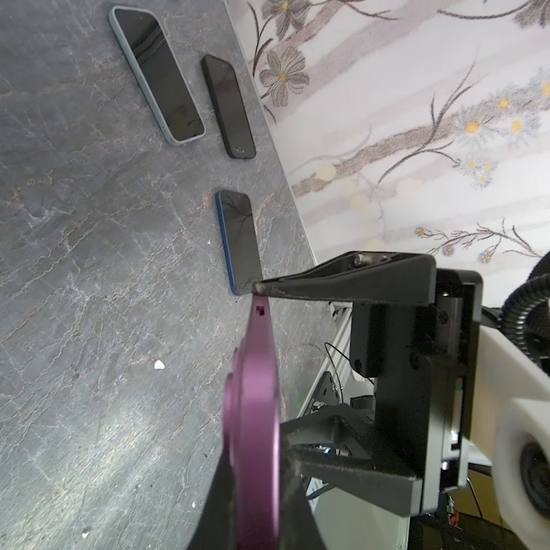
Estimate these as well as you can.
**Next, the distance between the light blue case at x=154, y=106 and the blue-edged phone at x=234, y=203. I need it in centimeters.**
My estimate is 15.8 cm.

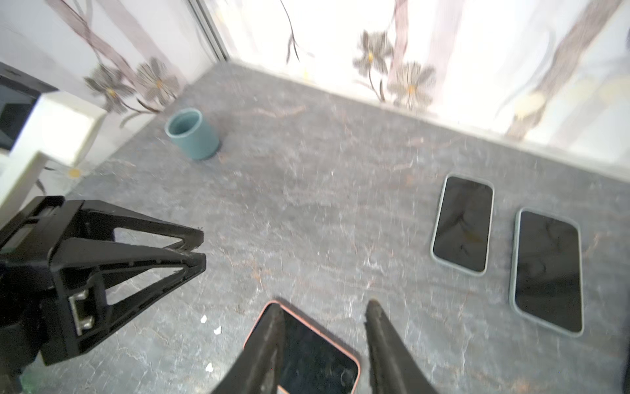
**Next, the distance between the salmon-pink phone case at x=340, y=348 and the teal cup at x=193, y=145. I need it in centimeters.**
My estimate is 43.3 cm.

